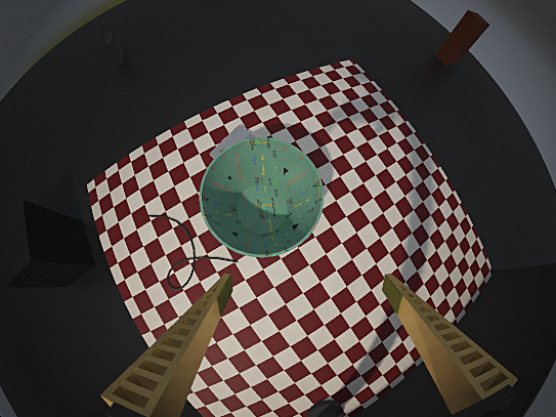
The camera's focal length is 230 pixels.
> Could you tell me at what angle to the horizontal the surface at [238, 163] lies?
67°
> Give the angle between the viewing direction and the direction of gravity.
14°
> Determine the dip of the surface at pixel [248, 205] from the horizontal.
0°
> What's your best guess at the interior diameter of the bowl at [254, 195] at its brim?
215 mm
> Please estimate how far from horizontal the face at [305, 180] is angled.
68°
